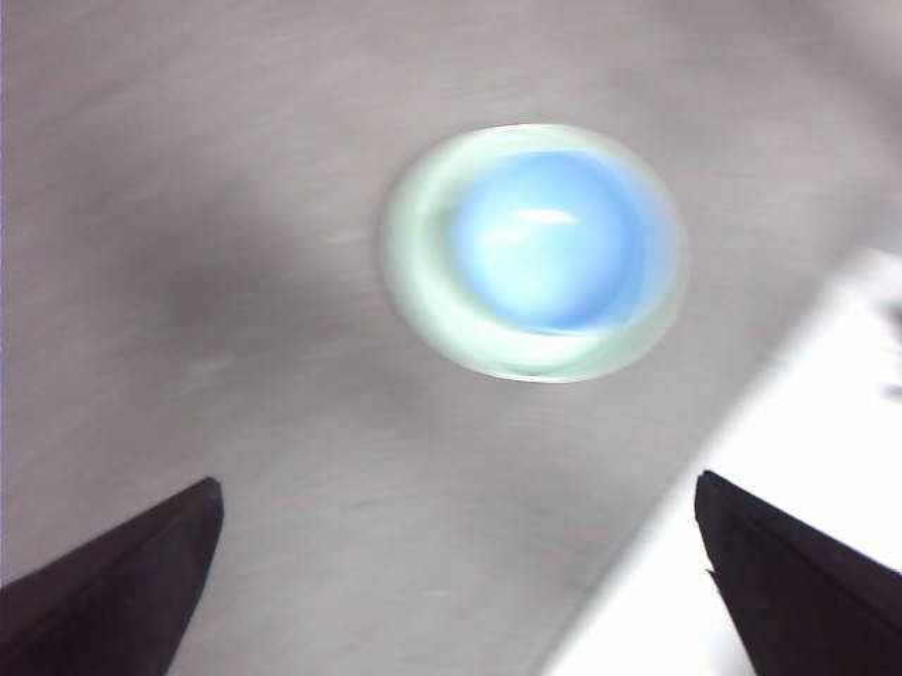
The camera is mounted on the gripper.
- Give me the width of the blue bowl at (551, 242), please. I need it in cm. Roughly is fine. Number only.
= 14
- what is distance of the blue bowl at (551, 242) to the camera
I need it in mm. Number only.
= 487
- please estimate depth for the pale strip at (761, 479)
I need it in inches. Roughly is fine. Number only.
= 18
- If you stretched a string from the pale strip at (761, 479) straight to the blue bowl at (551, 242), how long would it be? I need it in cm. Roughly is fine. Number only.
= 23
